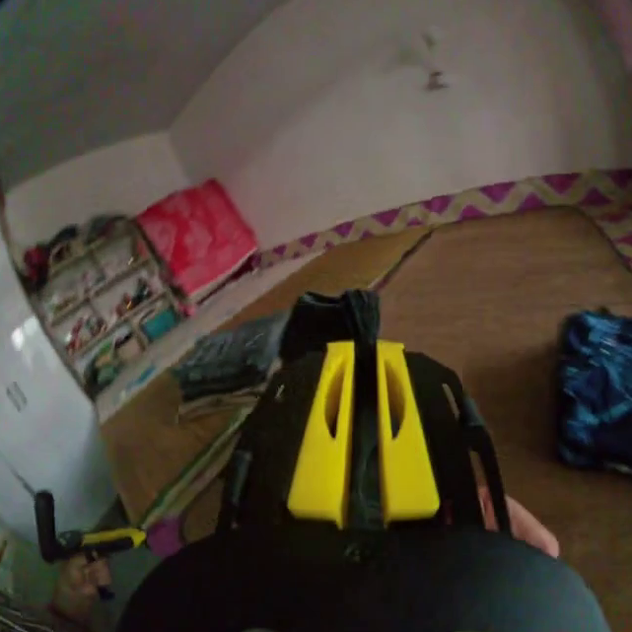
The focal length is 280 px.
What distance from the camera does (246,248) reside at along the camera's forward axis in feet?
11.24

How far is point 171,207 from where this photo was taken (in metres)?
3.00

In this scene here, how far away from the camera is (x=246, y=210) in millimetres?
3342

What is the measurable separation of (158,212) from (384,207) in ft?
8.19

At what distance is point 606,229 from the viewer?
87.2 centimetres

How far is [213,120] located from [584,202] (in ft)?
12.51

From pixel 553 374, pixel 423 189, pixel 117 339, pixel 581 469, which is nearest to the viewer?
pixel 581 469

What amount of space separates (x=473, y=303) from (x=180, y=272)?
9.835 feet

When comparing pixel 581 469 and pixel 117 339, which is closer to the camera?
pixel 581 469

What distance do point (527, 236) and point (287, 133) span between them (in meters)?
2.37

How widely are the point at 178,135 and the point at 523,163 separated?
13.365 ft

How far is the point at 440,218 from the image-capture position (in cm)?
208.8

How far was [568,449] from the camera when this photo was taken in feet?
0.90

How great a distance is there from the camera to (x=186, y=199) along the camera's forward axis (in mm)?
3105

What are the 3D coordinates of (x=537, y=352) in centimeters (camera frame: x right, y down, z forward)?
(53.9, 8.0, 53.9)

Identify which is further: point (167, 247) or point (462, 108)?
point (167, 247)

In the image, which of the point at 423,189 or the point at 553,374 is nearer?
the point at 553,374

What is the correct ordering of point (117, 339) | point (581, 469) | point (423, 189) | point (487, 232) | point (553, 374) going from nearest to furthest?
point (581, 469), point (553, 374), point (487, 232), point (423, 189), point (117, 339)

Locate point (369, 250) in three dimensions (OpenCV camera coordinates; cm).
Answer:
(39.5, -50.0, 208.5)

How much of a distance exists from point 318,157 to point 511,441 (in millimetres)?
2730

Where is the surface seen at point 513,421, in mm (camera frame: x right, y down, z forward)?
(375, 201, 424)

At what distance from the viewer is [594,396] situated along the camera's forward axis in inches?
11.63

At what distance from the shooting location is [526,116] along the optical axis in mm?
1319
